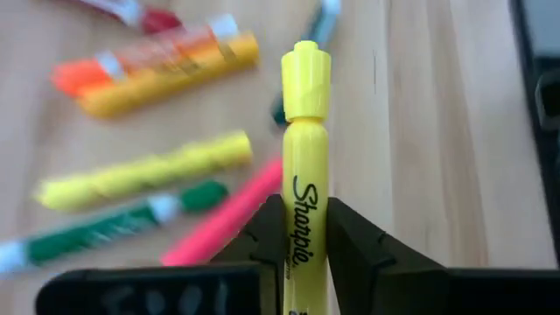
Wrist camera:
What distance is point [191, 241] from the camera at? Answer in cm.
That's 16.8 cm.
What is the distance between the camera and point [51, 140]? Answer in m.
Depth: 0.177 m.
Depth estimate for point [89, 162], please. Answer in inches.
7.0 in.
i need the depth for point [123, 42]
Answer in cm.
20.2 cm, roughly.
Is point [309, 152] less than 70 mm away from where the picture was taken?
no
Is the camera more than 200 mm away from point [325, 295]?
no
